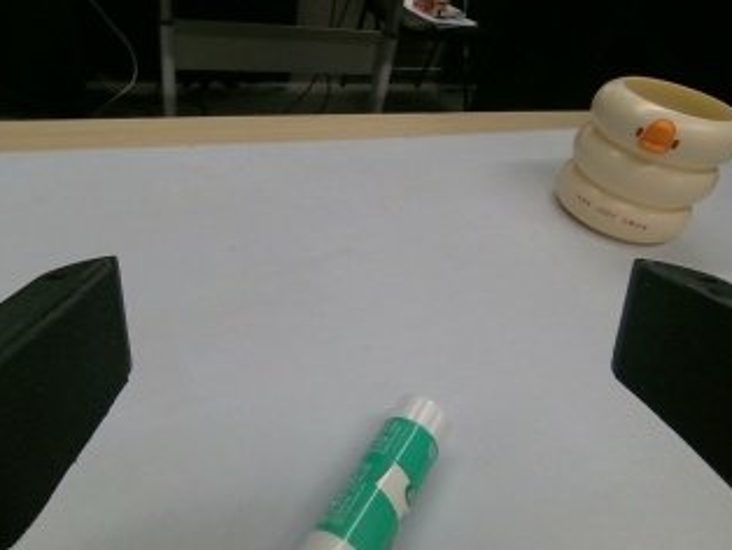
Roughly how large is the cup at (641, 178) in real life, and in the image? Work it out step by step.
Physical span ≈ 12.8 cm
Endpoints: (615, 236), (685, 86)
Span in pixels = √((685 - 615)² + (236 - 86)²) = 166 px
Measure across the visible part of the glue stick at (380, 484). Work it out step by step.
Physical span ≈ 2.2 cm
Endpoints: (358, 469), (410, 505)
Span in pixels = √((410 - 358)² + (505 - 469)²) = 63 px
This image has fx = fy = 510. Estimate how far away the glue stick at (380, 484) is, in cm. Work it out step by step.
Distance from the camera = focal length × physical span / span in pixels = 510 × 2.2 / 63 = 17.8 cm
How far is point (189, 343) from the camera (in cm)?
24.9
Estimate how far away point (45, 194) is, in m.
0.324
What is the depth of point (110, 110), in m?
1.675
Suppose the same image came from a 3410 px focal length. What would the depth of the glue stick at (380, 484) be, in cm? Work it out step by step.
Distance from the camera = focal length × physical span / span in pixels = 3410 × 2.2 / 63 = 119.1 cm
